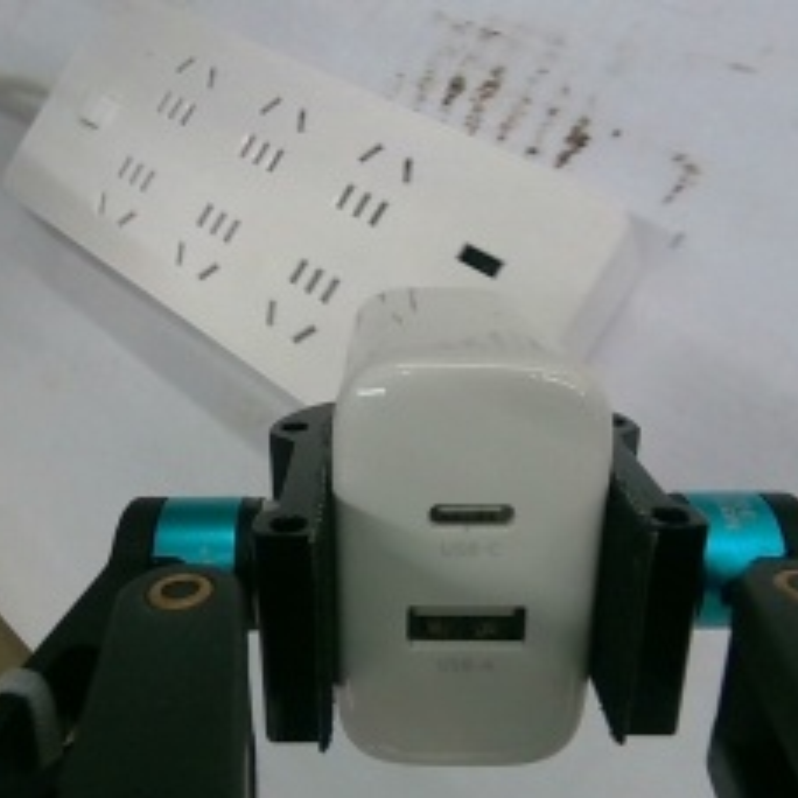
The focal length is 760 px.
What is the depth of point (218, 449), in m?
0.253
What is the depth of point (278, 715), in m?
0.083
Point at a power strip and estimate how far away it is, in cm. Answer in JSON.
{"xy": [278, 201], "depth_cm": 22.7}
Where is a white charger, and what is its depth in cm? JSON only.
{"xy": [474, 435], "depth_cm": 8.2}
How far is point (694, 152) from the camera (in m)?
0.208
